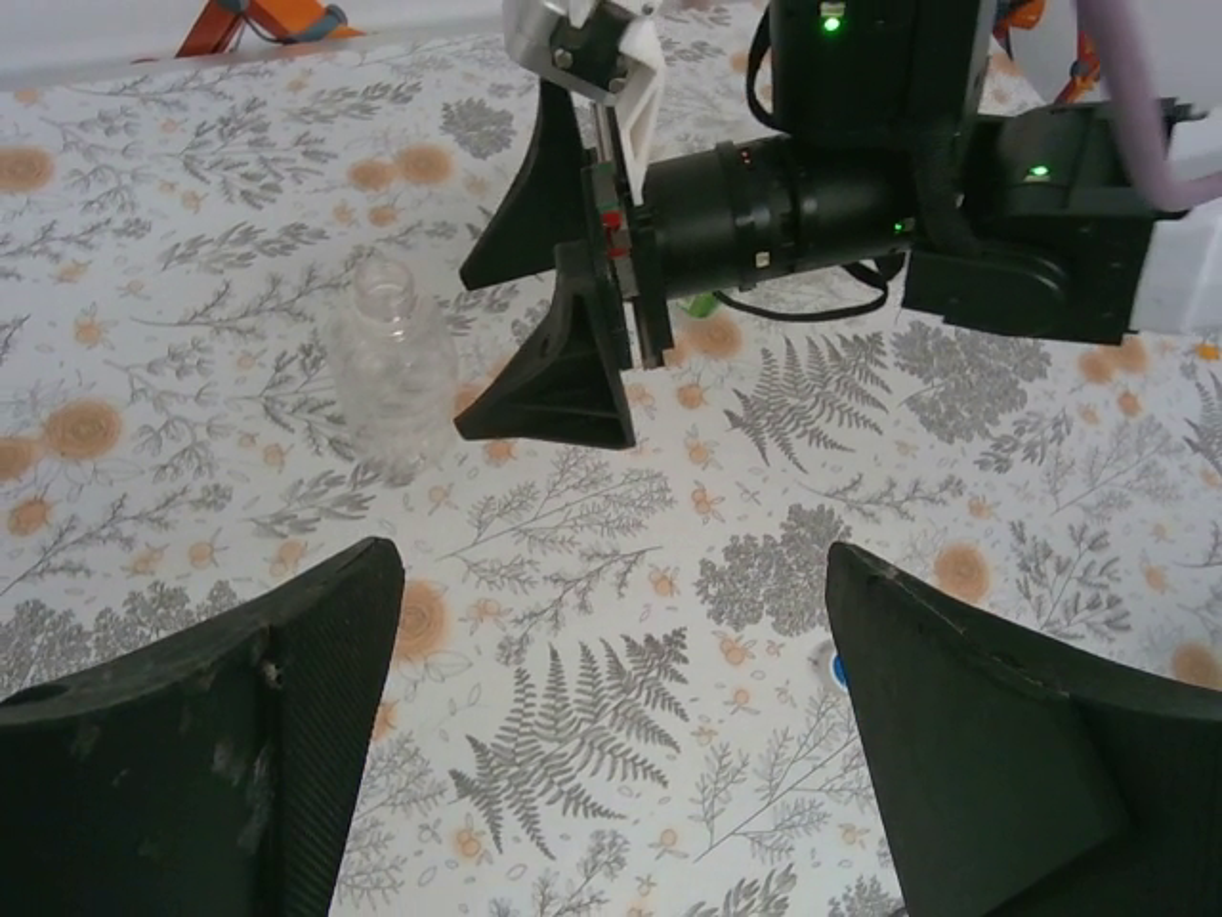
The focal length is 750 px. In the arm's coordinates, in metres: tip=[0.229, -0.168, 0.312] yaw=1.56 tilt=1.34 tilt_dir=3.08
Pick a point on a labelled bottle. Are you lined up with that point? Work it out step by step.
Labelled bottle: at (388, 342)
Going straight down, the gripper lands at: (503, 734)
Offset right in the image ≈ -0.074 m
Offset up in the image ≈ 0.152 m
Image right, in the arm's axes = (cos(yaw), sin(yaw)) = (cos(1.56), sin(1.56)) = (0.011, 1.000)
Image up, in the arm's axes = (-sin(yaw), cos(yaw)) = (-1.000, 0.011)
Move = offset right · image right + offset up · image up = -0.074 · (0.011, 1.000) + 0.152 · (-1.000, 0.011) = (-0.153, -0.072) m
New position = tip + move = (0.229, -0.168) + (-0.153, -0.072) = (0.076, -0.240) m
Distance to move = √((-0.153)² + (-0.072)²) = 0.169 m
Lined up (within 0.02 m)? 0.169 ≥ 0.02, so no
